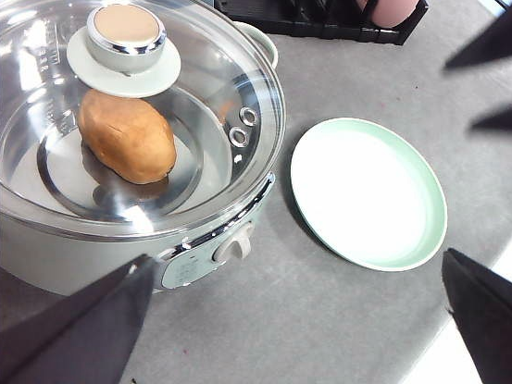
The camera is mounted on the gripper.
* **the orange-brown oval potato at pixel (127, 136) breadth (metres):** 0.09
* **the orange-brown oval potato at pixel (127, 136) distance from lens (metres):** 0.33
